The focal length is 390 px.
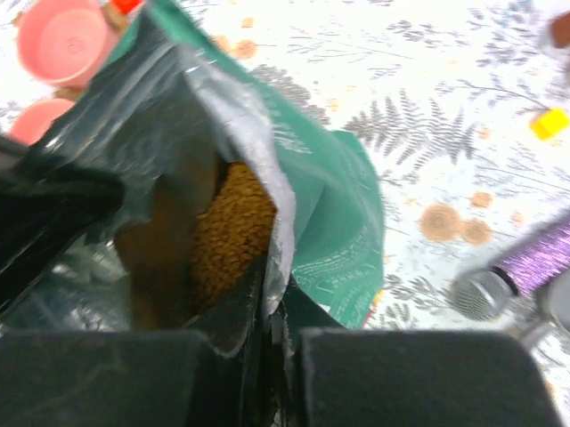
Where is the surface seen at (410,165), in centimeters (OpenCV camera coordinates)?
(15.2, -5.9, 47.5)

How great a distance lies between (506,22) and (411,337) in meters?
0.576

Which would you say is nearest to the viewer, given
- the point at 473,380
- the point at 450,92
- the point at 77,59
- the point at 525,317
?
the point at 473,380

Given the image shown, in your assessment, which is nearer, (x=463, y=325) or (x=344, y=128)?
(x=463, y=325)

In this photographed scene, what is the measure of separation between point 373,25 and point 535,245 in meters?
0.328

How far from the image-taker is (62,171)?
0.146 metres

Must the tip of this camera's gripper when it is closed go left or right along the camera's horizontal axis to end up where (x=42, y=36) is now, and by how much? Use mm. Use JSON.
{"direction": "left", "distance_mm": 330}

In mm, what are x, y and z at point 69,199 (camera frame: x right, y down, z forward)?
(-87, -6, 150)

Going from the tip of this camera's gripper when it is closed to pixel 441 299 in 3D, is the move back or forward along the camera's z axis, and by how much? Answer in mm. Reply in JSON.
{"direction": "forward", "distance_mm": 305}

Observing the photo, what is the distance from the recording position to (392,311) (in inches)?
18.02

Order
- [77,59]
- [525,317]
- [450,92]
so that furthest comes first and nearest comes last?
1. [77,59]
2. [450,92]
3. [525,317]

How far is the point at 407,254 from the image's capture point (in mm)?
464

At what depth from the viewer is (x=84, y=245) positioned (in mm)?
169

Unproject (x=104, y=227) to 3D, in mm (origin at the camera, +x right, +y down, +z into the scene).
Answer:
(-83, 6, 173)

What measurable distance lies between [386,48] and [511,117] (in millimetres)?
173

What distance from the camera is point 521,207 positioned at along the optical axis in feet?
1.498

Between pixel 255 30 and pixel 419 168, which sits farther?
pixel 255 30

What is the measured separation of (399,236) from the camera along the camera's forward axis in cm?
46.7

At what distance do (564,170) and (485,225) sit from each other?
110 millimetres

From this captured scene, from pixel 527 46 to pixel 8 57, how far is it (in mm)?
711

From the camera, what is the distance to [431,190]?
1.539 ft

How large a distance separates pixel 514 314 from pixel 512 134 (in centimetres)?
21.1

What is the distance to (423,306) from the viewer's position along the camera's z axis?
0.455 meters

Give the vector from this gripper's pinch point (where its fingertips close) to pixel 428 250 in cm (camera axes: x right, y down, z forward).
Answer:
(17.6, 2.4, 31.3)

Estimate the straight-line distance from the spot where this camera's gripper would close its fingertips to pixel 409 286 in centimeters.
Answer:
35.2

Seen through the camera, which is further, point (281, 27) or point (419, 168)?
point (281, 27)

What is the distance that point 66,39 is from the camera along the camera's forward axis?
1.698 feet
